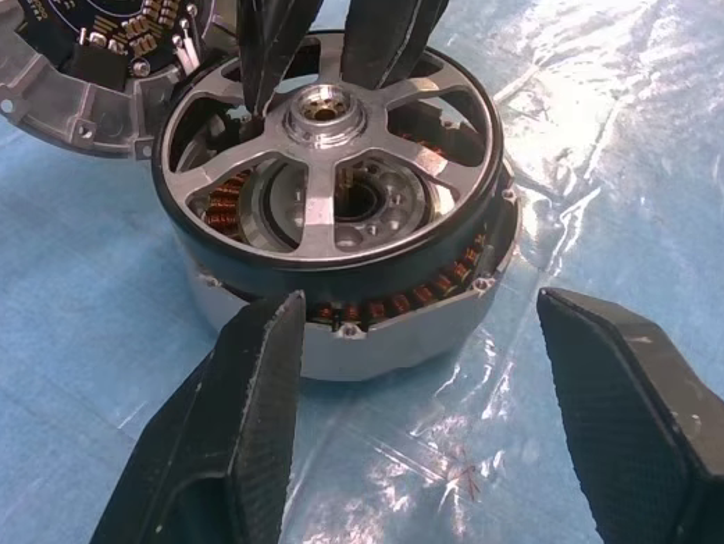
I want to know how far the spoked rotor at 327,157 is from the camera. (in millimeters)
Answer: 129
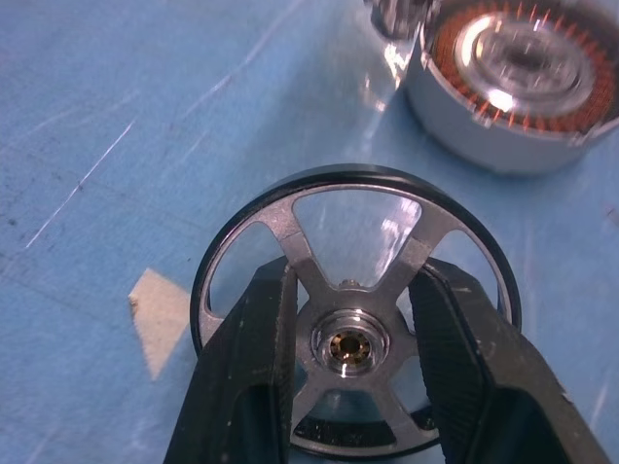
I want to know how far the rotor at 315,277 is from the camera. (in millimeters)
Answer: 89
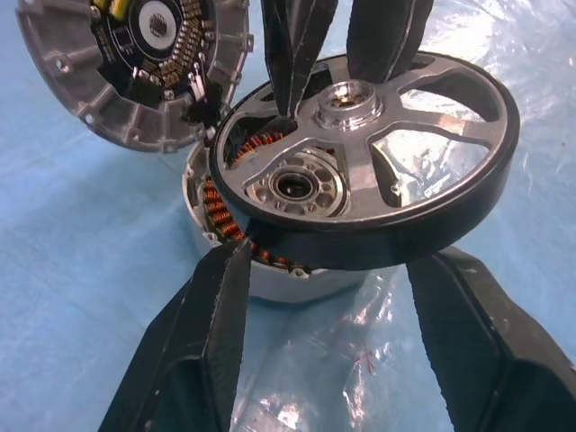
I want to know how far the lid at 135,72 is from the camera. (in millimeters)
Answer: 127
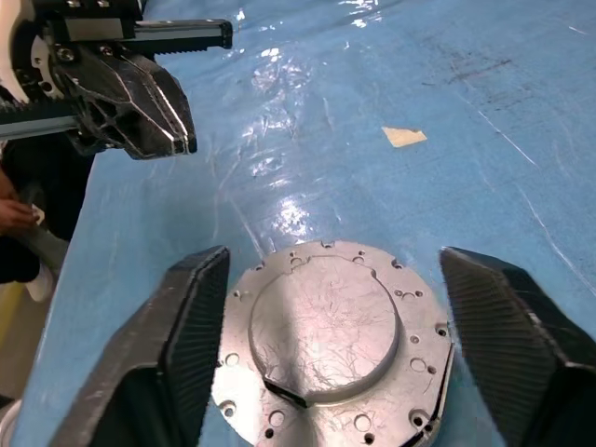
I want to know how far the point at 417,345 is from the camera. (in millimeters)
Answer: 132
